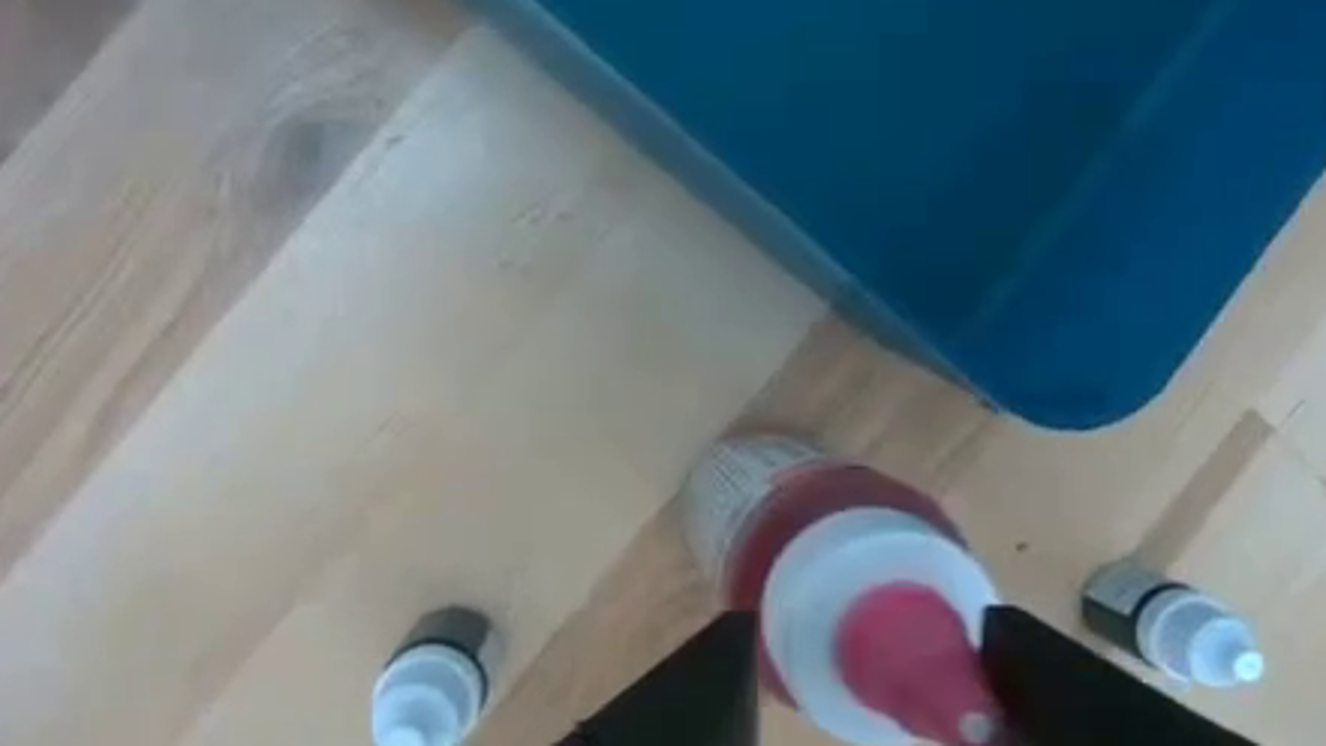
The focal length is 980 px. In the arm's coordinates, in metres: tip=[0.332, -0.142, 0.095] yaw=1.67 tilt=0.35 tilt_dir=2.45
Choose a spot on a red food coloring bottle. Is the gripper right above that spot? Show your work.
Red food coloring bottle: at (828, 554)
Spot straight below the gripper: (878, 657)
Error right in the image ≈ -0.004 m
Error up in the image ≈ 0.010 m
Image right, in the arm's axes = (cos(yaw), sin(yaw)) = (cos(1.67), sin(1.67)) = (-0.099, 0.995)
Image up, in the arm's axes = (-sin(yaw), cos(yaw)) = (-0.995, -0.099)
Move = error right × image right + error up × image up = -0.004 × (-0.099, 0.995) + 0.010 × (-0.995, -0.099) = (-0.010, -0.005) m
Target = tip + move = (0.332, -0.142) + (-0.010, -0.005) = (0.322, -0.147) m
Distance to move = √((-0.010)² + (-0.005)²) = 0.011 m
Lined up (within 0.02 m)? 0.011 < 0.02, so yes
